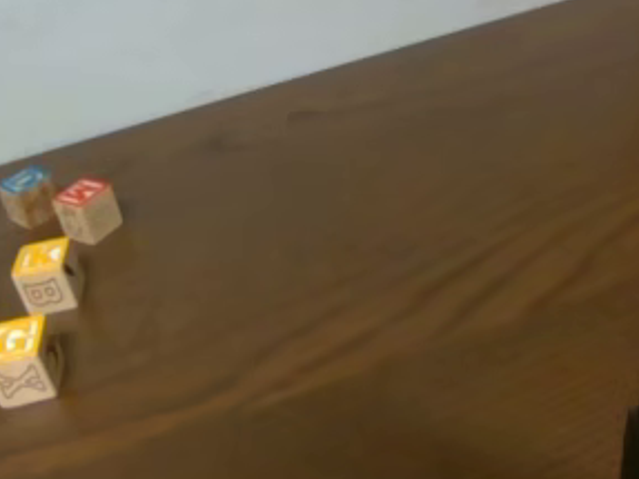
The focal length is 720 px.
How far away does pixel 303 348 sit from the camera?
0.36m

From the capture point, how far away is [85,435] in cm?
33.1

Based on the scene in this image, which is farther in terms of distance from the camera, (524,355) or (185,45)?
(185,45)

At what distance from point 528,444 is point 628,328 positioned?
8.3cm

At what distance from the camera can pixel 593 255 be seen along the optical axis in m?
0.39

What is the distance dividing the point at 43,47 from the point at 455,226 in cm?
36.0

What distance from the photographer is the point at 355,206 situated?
18.14 inches

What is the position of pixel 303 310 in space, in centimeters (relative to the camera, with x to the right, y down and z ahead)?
(-0.9, 3.7, 38.4)

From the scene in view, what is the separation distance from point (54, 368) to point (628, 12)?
0.57m

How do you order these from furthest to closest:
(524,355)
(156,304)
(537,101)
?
(537,101) → (156,304) → (524,355)

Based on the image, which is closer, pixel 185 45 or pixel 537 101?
pixel 537 101

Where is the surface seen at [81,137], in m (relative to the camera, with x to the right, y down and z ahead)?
(-0.207, -0.089, 0.607)

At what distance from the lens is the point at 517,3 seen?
27.13 inches

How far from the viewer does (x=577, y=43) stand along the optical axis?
0.61 metres

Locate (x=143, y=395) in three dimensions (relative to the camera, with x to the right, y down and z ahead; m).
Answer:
(-0.086, 0.075, 0.348)

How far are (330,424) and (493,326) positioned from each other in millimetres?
94

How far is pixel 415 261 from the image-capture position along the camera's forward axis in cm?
40.5

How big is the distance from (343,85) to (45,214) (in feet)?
0.90

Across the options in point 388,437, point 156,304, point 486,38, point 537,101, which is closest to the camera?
point 388,437

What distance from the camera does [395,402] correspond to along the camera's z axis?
324 mm

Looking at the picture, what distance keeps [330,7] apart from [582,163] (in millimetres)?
272

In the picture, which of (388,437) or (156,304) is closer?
(388,437)

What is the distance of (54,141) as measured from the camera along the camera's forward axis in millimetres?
601
